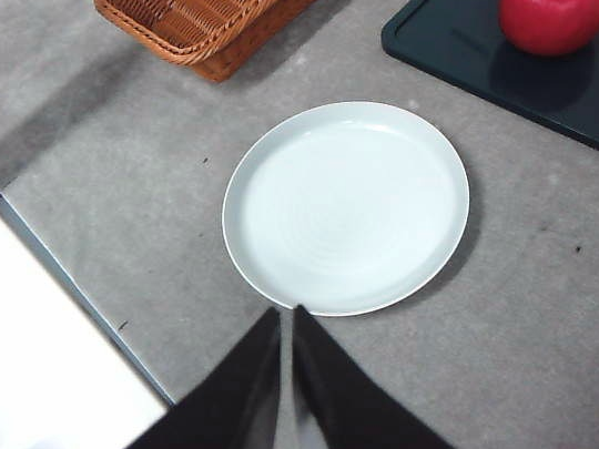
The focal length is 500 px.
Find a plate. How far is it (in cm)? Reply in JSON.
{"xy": [346, 206], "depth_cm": 38.7}
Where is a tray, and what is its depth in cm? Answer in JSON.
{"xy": [475, 50], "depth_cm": 43.0}
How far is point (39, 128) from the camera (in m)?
0.542
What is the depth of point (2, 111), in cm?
57.5
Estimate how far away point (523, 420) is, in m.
0.289
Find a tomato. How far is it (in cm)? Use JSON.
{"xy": [557, 3], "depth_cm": 35.6}
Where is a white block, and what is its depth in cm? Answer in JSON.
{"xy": [21, 370], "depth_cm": 39.3}
